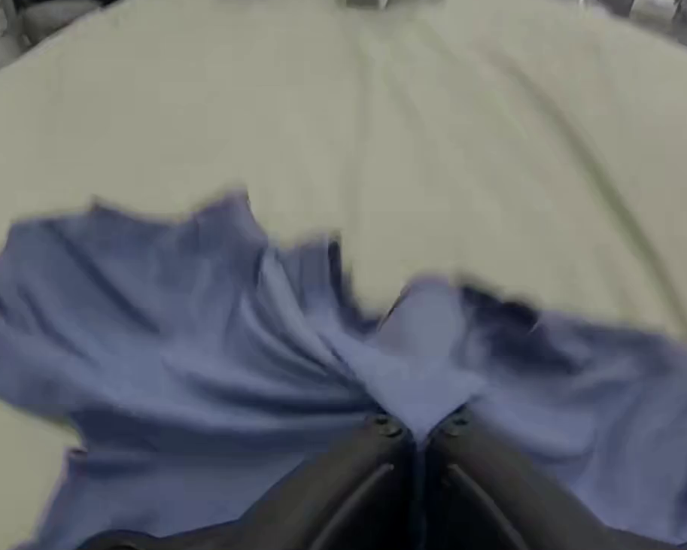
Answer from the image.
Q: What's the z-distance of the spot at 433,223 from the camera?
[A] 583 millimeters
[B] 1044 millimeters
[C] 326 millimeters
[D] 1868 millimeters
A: C
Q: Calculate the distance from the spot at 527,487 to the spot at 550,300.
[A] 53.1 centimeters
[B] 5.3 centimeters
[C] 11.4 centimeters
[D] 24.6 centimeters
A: D
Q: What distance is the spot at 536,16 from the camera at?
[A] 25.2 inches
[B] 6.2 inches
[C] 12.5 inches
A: A
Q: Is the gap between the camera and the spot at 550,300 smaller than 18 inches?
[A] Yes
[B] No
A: A
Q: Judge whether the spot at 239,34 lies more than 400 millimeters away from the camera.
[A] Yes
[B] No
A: A
